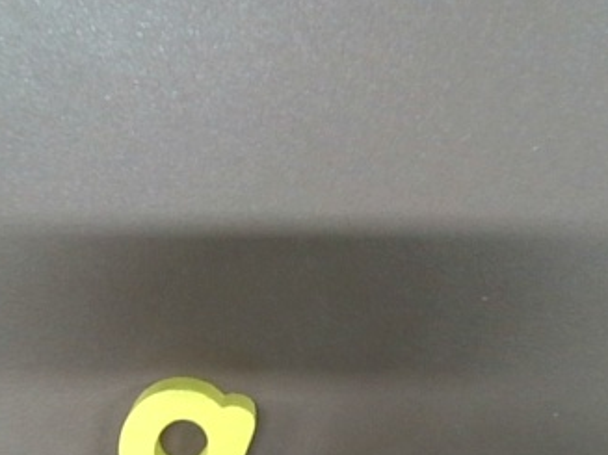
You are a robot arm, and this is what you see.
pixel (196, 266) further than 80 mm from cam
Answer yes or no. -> Yes.
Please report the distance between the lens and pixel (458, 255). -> 149 mm.
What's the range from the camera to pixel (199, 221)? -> 142 mm.
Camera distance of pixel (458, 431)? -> 154 mm.
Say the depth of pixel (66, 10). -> 134 mm.
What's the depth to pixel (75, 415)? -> 143 mm.
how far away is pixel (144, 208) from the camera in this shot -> 140 mm.
